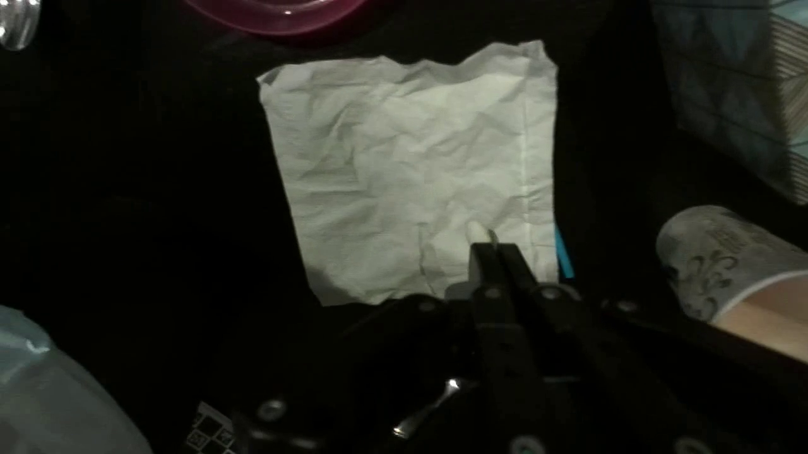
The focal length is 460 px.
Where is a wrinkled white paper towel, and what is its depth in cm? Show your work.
Position in the image: (413, 142)
Edges: (285, 188), (551, 162)
Span in pixels = √((551 - 285)² + (188 - 162)²) = 267 px
Physical span ≈ 19.9 cm
Depth = focal length · physical span / span in pixels = 460 · 19.9 / 267 = 34.3 cm
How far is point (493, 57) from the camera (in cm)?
29.0
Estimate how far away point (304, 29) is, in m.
0.290
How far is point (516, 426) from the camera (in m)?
0.073
